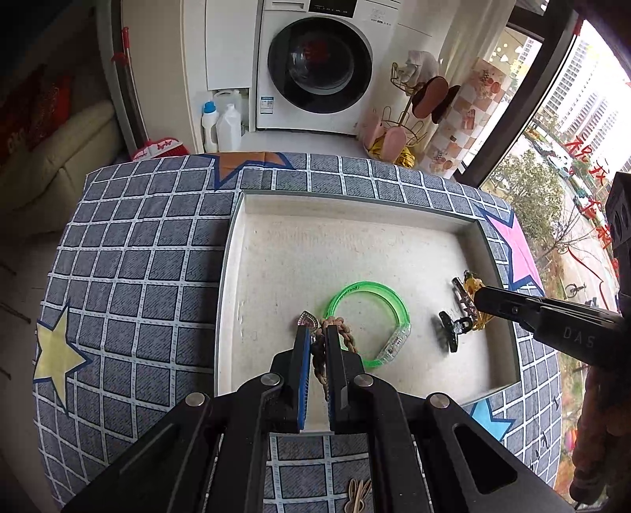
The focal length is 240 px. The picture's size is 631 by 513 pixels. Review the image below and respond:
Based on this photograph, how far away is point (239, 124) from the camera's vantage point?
104.4cm

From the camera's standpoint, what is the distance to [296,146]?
3.884 feet

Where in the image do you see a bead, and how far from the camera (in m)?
[471,284], 0.169 m

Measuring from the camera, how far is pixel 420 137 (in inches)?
45.81

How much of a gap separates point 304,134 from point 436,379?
4.519ft

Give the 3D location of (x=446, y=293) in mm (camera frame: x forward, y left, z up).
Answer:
(241, -141, -26)

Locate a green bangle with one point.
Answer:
(394, 306)

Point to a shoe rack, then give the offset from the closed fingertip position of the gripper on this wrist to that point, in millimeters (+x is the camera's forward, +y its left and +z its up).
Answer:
[405,112], offset (904, -462, 866)

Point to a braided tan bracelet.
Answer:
(347, 336)

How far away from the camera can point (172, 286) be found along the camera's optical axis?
0.663ft

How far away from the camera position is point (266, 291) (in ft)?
0.70

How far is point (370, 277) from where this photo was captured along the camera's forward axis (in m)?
0.23

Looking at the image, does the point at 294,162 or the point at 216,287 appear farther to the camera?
the point at 294,162

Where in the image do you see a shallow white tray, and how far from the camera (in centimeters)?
(231, 276), 19.9 centimeters

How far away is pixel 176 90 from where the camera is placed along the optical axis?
629 millimetres

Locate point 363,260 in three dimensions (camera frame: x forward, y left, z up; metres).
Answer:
(0.243, -0.045, 0.010)

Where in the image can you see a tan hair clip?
(357, 495)

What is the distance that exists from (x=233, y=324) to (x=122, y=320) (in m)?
0.12

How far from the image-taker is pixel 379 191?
299 millimetres

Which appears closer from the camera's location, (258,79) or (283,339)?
(283,339)

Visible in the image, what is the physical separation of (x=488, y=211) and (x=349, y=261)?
0.29 m

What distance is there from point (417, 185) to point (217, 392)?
0.35 m

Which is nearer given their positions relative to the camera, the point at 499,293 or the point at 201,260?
the point at 499,293
